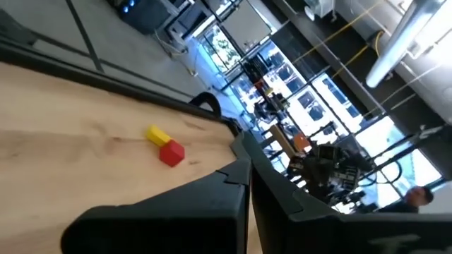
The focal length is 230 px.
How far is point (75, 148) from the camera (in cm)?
26.0
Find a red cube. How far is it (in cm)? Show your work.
Position in the image: (171, 156)
Edge pixels: (163, 162), (180, 144)
Apparent size = √((180 − 163)² + (162 − 144)²) = 25 px
True size ≈ 4.1 cm
Distance from the camera = focal length × true size ÷ apparent size = 230 × 4.1 ÷ 25 = 37.7 cm
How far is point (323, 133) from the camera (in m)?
4.01
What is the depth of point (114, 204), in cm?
25.8
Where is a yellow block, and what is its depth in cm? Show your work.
Position in the image: (156, 135)
Edge pixels: (147, 129), (166, 142)
Apparent size = √((166 − 147)² + (142 − 129)²) = 23 px
True size ≈ 3.8 cm
Distance from the camera = focal length × true size ÷ apparent size = 230 × 3.8 ÷ 23 = 38.0 cm
